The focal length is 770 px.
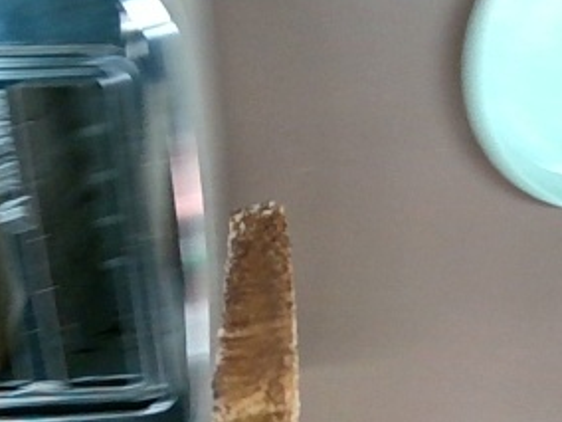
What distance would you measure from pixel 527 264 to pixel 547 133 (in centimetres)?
9.6

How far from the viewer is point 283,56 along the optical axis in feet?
1.59

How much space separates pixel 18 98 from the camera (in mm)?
311

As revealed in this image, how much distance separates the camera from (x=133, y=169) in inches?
12.55

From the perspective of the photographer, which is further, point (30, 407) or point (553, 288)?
point (553, 288)

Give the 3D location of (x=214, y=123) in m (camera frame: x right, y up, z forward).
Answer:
(-0.041, 0.054, 0.495)

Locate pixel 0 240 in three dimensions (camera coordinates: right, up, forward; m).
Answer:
(-0.118, -0.013, 0.328)

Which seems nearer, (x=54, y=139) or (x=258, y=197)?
(x=54, y=139)

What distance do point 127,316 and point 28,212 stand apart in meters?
0.06

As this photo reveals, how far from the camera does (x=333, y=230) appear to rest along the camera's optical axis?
523 millimetres

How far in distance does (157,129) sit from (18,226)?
0.237 ft

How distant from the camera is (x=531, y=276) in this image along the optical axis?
54.1 centimetres

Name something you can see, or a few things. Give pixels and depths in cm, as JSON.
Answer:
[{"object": "bread slice", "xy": [256, 417], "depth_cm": 13.2}]

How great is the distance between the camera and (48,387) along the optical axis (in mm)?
351

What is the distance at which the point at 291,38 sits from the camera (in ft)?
1.58

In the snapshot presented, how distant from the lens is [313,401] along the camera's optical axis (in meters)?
0.57

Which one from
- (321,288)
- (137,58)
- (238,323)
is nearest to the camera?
(238,323)
